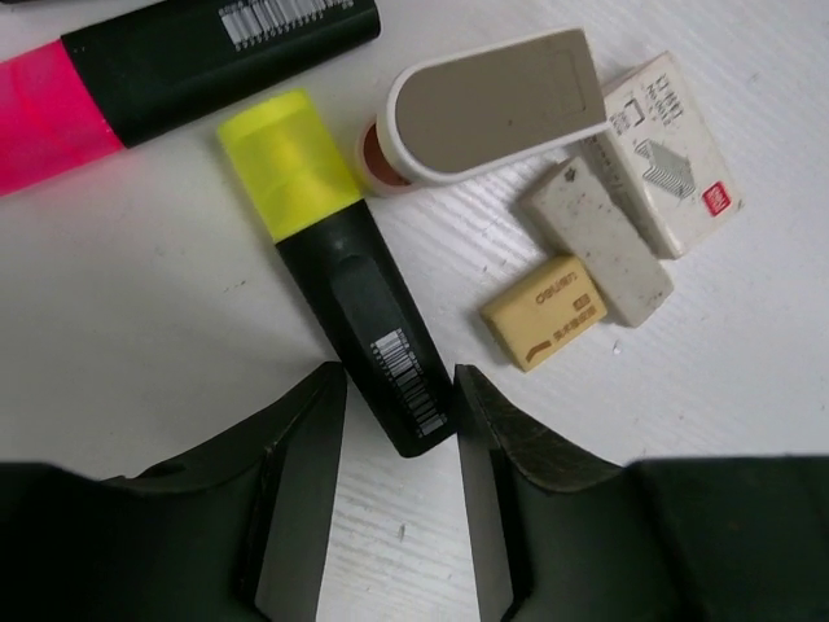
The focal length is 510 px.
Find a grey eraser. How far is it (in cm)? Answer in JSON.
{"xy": [571, 207], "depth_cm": 14.8}
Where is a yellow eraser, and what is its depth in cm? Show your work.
Pixel: (553, 305)
Edges: (501, 343), (589, 279)
Size in pixels = sqrt((589 - 501)**2 + (343 - 279)**2) = 109 px
Actual size ~ 3.3 cm
Depth = focal length * actual size / size in pixels = 510 * 3.3 / 109 = 15.4 cm
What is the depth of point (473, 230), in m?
0.155
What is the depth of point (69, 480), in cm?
3.9
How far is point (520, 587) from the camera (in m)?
0.065
